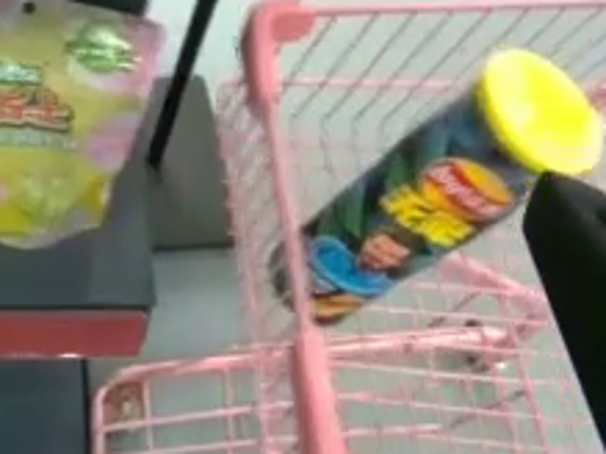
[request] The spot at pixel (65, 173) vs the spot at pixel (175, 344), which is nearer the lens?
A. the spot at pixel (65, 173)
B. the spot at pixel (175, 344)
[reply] A
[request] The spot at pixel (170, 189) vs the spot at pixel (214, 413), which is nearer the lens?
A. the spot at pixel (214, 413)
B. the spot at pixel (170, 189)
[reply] A
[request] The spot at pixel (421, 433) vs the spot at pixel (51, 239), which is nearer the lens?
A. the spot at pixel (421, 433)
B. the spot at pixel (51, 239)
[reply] B
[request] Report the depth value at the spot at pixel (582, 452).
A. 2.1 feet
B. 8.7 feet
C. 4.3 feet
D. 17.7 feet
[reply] C
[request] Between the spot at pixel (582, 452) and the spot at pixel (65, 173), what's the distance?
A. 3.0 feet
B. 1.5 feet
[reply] A
